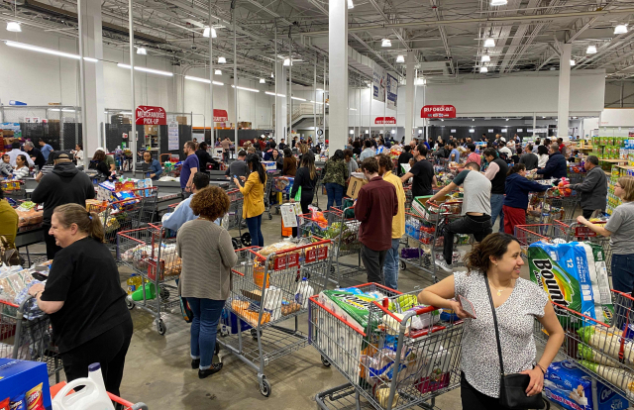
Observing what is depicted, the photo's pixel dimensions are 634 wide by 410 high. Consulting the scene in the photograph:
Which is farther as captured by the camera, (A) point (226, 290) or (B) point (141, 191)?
(B) point (141, 191)

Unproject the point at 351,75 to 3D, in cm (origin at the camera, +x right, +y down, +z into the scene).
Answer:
(220, -833, 2939)

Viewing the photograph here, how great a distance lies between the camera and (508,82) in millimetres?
30531

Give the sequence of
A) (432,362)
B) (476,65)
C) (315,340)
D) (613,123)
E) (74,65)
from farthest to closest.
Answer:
(613,123) > (476,65) > (74,65) > (315,340) > (432,362)

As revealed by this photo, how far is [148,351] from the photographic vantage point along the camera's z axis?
4473mm

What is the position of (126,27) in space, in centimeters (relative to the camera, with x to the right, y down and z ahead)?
(-798, -744, 1908)

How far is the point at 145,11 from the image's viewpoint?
18.0 metres

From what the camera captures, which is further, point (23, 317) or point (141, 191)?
point (141, 191)

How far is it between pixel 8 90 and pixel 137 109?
34.1 feet

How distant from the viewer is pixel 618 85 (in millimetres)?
35062

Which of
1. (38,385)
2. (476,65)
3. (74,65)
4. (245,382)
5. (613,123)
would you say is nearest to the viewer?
(38,385)

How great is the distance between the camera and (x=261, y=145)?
57.7 feet

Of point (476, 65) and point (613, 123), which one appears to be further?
point (613, 123)

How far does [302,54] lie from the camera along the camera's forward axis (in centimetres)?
2519

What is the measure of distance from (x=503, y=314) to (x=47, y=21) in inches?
830

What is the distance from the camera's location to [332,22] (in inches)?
442

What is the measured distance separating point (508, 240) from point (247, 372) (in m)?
2.75

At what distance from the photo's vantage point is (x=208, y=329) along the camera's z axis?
3.72 meters

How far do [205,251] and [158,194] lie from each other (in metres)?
5.45

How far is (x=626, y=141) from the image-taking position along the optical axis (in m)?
10.2

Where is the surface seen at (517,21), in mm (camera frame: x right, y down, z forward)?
(6844, -6269, 15555)

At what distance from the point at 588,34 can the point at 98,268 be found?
23443mm

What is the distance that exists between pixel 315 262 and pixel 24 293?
7.61 feet
